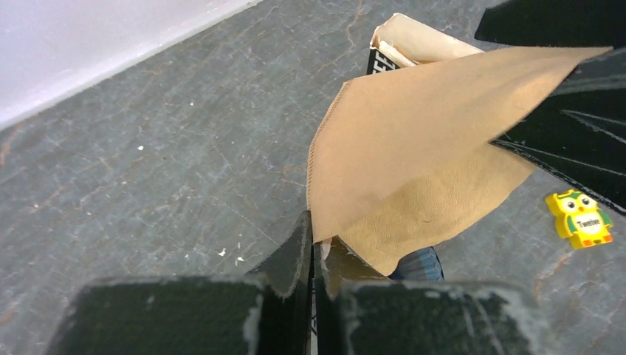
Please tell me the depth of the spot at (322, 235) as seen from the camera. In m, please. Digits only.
0.109
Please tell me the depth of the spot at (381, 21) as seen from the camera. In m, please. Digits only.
0.524
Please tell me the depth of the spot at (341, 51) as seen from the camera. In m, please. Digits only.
0.507
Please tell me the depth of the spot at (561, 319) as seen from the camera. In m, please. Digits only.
0.363
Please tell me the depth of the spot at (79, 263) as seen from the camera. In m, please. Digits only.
0.409
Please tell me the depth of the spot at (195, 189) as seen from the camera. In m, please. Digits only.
0.437
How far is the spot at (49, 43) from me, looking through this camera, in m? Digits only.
0.454
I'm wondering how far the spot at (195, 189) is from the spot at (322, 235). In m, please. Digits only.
0.369
